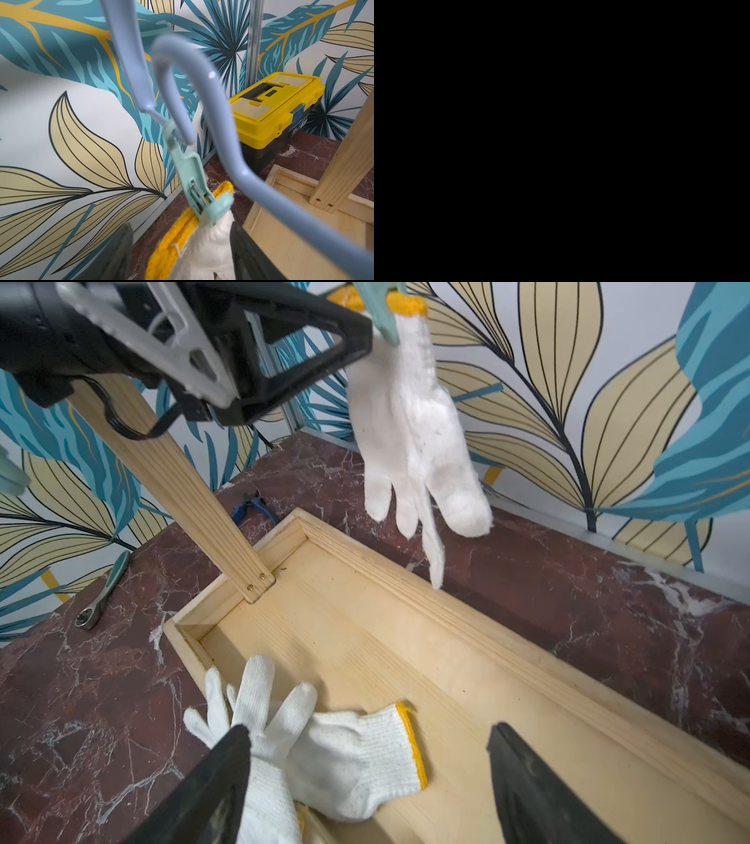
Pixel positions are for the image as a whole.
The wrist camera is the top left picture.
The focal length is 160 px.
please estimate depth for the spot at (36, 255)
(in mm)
Roughly 251 millimetres from the viewpoint.
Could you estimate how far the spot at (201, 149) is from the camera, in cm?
About 56.4 centimetres.
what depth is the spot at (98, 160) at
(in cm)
28.9 centimetres from the camera.
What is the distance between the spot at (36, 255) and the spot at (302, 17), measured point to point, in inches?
Best guess: 33.0 inches.
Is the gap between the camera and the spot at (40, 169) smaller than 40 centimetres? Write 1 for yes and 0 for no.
1
